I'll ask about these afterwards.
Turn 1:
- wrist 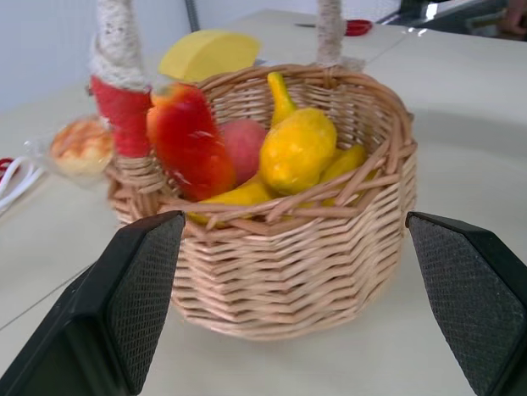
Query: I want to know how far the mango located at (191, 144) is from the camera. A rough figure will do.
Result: The camera is 20 centimetres from the mango located at (191, 144).
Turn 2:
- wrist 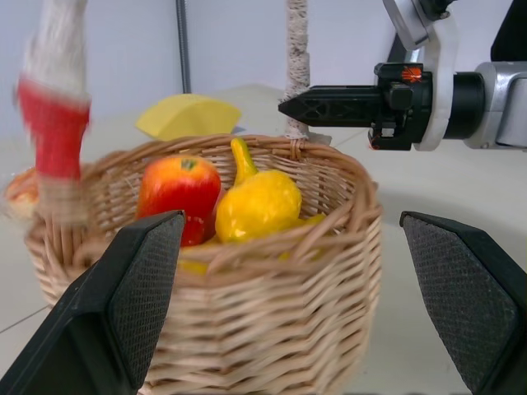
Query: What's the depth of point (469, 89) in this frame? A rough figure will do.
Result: It's 21 centimetres away.
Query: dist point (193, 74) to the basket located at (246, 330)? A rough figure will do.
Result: Just about 94 centimetres.
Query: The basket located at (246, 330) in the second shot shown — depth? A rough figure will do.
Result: Around 13 centimetres.
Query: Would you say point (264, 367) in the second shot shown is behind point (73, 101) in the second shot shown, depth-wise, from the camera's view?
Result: yes
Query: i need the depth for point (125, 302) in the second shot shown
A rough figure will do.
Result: Roughly 6 centimetres from the viewpoint.
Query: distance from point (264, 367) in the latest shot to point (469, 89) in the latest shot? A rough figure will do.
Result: roughly 21 centimetres
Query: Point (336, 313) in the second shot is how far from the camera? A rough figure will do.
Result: 15 centimetres, roughly.
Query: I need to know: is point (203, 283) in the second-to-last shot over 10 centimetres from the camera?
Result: yes
